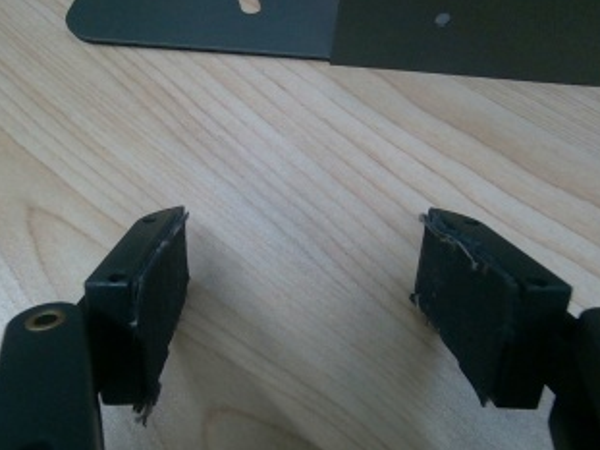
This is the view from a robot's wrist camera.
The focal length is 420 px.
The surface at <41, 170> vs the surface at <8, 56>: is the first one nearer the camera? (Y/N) Y
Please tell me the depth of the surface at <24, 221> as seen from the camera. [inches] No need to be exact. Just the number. 4
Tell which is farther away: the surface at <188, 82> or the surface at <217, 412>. surface at <188, 82>
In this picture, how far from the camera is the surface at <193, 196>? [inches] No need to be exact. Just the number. 5
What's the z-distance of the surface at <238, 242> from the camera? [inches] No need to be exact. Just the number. 4
